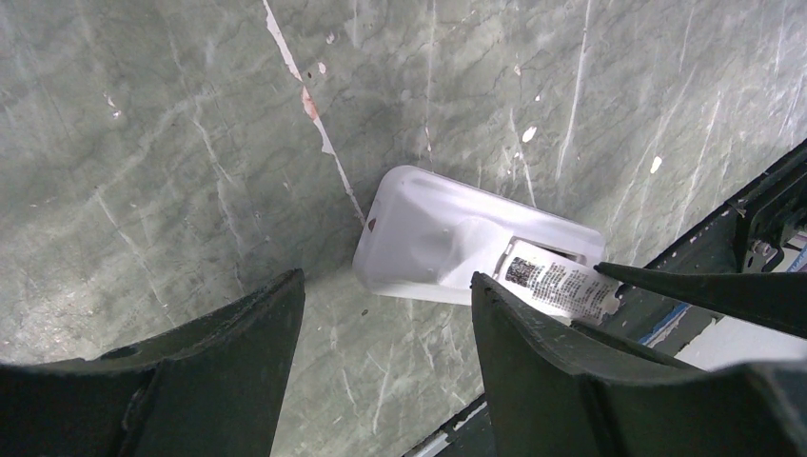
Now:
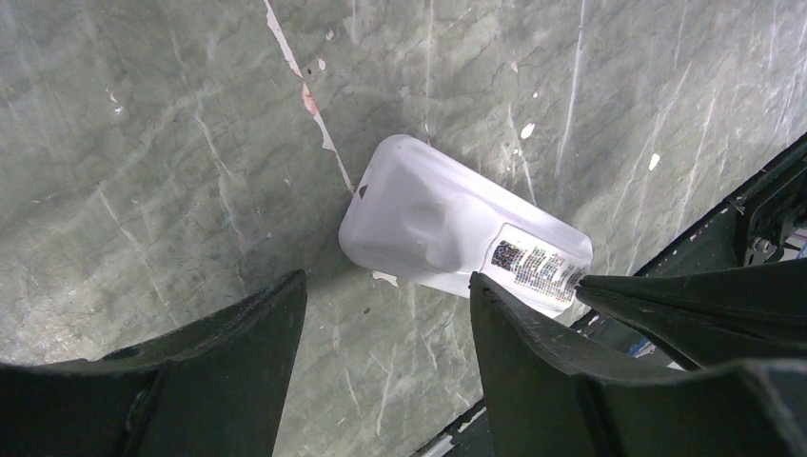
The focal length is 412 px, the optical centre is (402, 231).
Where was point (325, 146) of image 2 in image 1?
[325, 149]
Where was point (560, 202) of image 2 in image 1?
[561, 205]
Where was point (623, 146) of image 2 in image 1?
[625, 149]
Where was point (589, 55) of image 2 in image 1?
[593, 58]
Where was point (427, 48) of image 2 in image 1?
[429, 51]
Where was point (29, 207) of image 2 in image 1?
[28, 211]
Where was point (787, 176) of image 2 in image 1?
[790, 179]
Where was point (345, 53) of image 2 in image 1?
[346, 57]
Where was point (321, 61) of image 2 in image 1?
[321, 65]
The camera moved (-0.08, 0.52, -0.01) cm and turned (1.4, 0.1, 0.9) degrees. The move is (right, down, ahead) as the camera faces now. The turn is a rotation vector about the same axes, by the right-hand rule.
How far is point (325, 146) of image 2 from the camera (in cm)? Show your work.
In image 1: (325, 149)
Lens distortion: small
Without the rotation = (325, 149) rotated by (-1.4, -0.1, -0.9) degrees = (323, 161)
Shift in y = 161 − 146 = 15 px
Pixels from centre = 161 − 231 = -70 px
Depth = (focal length × move down − pixels from centre × move ahead) ÷ shift = (412 × 0.52 − (-70) × (-0.01)) ÷ 15 = (214.24 − 0.7) ÷ 15 = 213.54 ÷ 15 = 14.2 cm
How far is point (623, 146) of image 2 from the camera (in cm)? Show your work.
In image 1: (625, 149)
Lens distortion: small
Without the rotation = (625, 149) rotated by (-1.4, -0.1, -0.9) degrees = (622, 156)
Shift in y = 156 − 146 = 10 px
Pixels from centre = 156 − 231 = -75 px
Depth = (focal length × move down − pixels from centre × move ahead) ÷ shift = (412 × 0.52 − (-75) × (-0.01)) ÷ 10 = (214.24 − 0.75) ÷ 10 = 213.49 ÷ 10 = 21.3 cm
